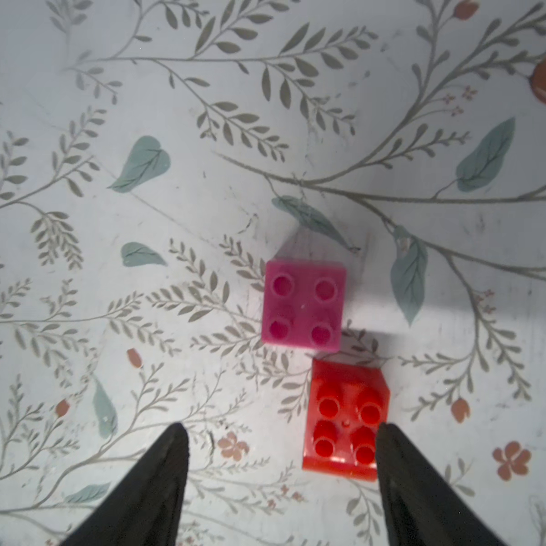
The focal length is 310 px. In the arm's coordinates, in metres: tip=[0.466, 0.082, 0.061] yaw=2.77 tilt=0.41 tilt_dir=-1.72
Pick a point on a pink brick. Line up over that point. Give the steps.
Pink brick: at (303, 300)
Where the gripper would land: (297, 375)
Offset right in the image: about 0.004 m
Offset up in the image: about 0.037 m
Image right, in the arm's axes = (cos(yaw), sin(yaw)) = (cos(2.77), sin(2.77)) = (-0.932, 0.363)
Image up, in the arm's axes = (-sin(yaw), cos(yaw)) = (-0.363, -0.932)
Move = offset right * image right + offset up * image up = 0.004 * (-0.932, 0.363) + 0.037 * (-0.363, -0.932) = (-0.017, -0.033) m
Target = tip + move = (0.466, 0.082) + (-0.017, -0.033) = (0.449, 0.049) m
Distance to move = sqrt((-0.017)^2 + (-0.033)^2) = 0.037 m
Lined up to begin with (within 0.02 m)? 0.037 >= 0.02, so no
